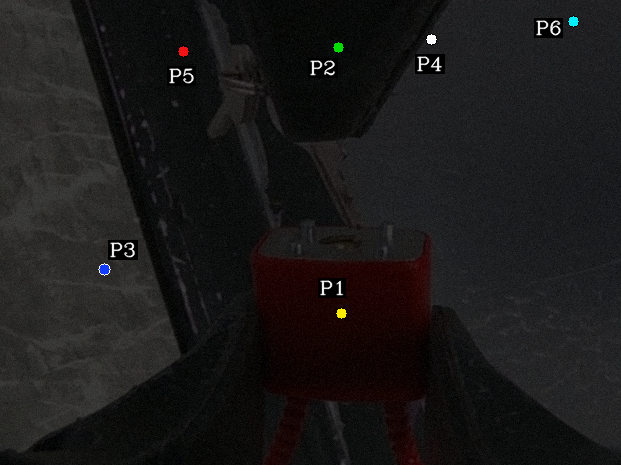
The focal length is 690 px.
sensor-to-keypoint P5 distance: 0.431 metres.
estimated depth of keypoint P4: 0.483 metres.
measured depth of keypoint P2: 0.106 metres.
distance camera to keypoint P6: 0.527 metres.
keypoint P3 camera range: 0.397 metres.
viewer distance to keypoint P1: 0.126 metres.
